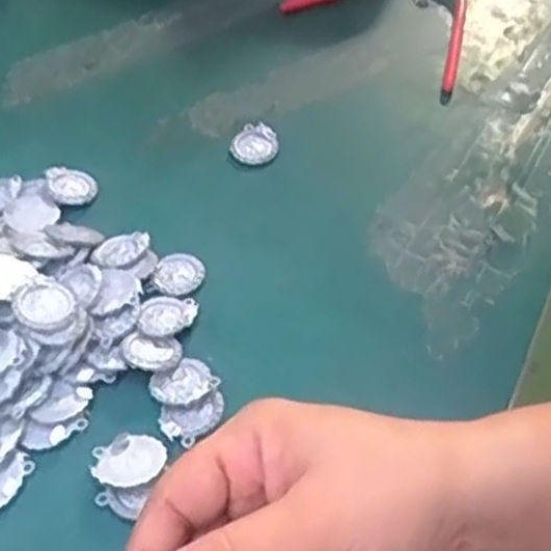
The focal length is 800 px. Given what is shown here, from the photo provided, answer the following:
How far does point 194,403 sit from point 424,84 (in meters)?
0.267

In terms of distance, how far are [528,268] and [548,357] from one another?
870mm

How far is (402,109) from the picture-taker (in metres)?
0.504

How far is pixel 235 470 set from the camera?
0.860 feet

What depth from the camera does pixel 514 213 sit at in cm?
44.8

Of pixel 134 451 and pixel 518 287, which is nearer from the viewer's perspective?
pixel 134 451

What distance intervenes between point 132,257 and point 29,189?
0.079 meters

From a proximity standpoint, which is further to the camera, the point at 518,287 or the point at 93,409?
the point at 518,287

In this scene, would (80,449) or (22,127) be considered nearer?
(80,449)

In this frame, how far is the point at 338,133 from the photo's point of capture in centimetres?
48.6

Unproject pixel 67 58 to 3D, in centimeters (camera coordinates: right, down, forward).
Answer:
(-13.6, -14.3, 53.2)

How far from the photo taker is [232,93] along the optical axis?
0.516 m

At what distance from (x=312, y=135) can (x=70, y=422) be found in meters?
0.221

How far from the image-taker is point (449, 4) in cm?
56.0

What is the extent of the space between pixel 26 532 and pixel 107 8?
374mm

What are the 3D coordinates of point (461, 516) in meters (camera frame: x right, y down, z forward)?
(0.059, 0.076, 0.254)

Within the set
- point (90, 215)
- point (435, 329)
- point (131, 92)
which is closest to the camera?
point (435, 329)

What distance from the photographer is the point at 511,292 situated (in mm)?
416

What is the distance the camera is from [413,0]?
1.863 feet

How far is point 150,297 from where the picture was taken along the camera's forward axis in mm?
411

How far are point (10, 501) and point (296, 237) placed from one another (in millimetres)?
193

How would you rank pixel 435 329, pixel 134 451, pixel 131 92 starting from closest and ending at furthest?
pixel 134 451, pixel 435 329, pixel 131 92

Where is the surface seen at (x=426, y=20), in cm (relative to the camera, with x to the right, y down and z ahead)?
(10.8, -18.2, 55.6)
